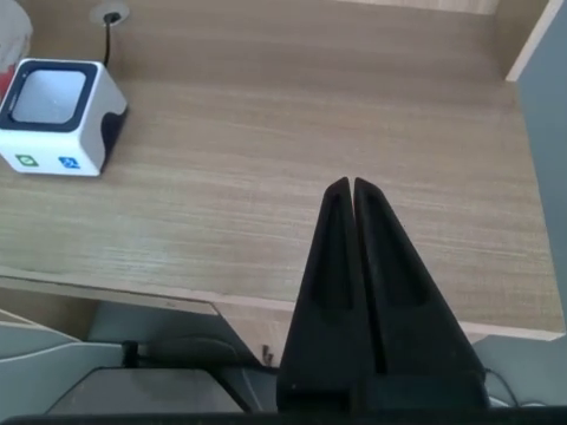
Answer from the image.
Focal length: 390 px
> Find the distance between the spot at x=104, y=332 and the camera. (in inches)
42 in
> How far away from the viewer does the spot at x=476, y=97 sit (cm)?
49 cm
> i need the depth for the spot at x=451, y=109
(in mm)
484 mm
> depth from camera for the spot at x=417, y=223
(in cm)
40 cm
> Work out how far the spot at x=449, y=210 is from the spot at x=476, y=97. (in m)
0.19 m
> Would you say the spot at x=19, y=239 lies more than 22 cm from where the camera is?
yes
